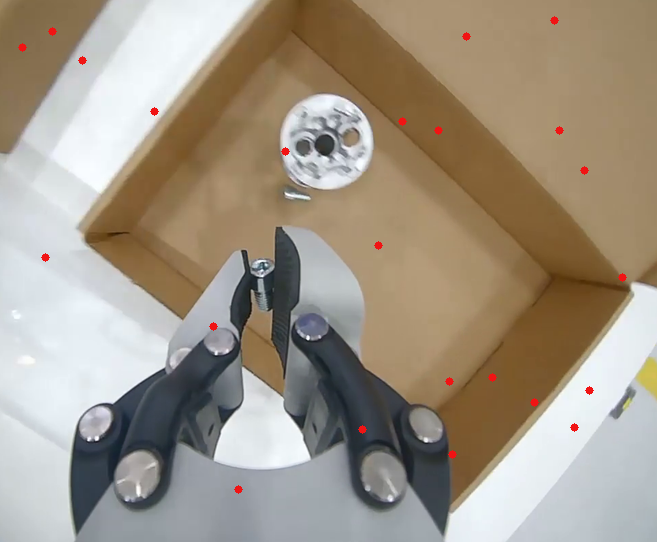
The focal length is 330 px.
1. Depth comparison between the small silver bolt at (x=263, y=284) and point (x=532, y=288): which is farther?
Point (x=532, y=288)
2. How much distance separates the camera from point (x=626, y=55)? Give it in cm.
18.1 centimeters
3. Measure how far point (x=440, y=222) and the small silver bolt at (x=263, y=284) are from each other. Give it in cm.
21.1 centimeters
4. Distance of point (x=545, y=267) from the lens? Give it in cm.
31.1 centimeters
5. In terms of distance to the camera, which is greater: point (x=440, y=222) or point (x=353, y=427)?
Point (x=440, y=222)
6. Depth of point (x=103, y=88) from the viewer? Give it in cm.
21.7 centimeters
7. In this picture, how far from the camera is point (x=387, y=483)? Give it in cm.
6.1 centimeters
